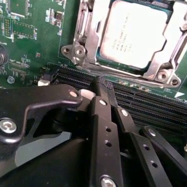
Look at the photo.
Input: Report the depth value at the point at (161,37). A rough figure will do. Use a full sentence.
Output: The camera is separated from the point at (161,37) by 0.14 metres.
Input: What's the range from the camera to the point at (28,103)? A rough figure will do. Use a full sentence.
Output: Seen from the camera, the point at (28,103) lies at a depth of 0.09 metres.
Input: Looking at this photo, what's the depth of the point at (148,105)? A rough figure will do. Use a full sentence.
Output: The point at (148,105) appears at a camera distance of 0.18 metres.
